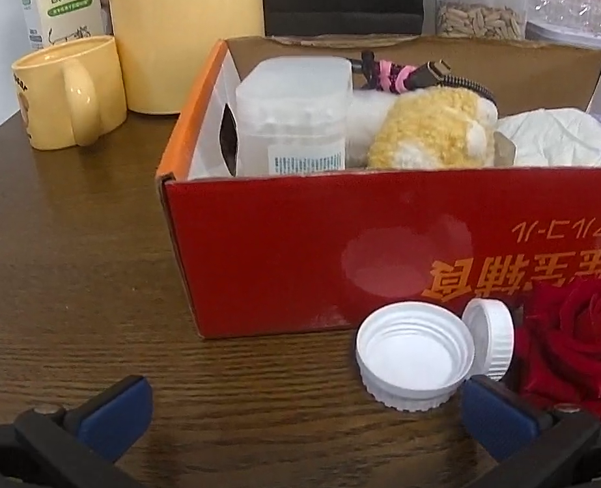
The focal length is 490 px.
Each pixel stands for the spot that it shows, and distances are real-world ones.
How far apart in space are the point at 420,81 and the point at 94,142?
9.48 inches

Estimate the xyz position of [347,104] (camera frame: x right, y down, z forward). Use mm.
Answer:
(18, -54, 181)

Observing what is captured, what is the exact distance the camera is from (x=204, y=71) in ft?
0.821

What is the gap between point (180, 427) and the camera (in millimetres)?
155

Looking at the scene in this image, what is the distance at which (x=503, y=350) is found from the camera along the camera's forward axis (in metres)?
0.146

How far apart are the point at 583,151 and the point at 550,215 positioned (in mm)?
113

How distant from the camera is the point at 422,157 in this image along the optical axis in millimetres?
202

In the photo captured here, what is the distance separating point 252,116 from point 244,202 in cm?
4.4

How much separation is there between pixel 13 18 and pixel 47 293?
1.911ft

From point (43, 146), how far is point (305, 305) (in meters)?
0.308

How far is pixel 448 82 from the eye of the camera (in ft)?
0.871

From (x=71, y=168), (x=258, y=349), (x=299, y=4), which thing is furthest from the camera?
(x=299, y=4)

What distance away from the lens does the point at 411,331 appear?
0.541ft

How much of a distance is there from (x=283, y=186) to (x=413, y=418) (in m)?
0.087

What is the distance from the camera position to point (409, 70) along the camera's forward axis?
27.1 centimetres

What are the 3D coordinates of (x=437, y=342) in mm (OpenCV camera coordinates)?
(47, 33, 159)

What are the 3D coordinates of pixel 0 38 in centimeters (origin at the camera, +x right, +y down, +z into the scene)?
(-45.2, -31.4, 58.4)

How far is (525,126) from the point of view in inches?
11.17

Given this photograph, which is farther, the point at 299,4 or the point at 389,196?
the point at 299,4

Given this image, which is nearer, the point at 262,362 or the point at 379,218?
the point at 379,218

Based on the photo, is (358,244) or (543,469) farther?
(358,244)

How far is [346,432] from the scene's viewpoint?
0.151 meters

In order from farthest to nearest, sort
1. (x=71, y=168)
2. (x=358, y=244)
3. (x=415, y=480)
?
(x=71, y=168) > (x=358, y=244) > (x=415, y=480)
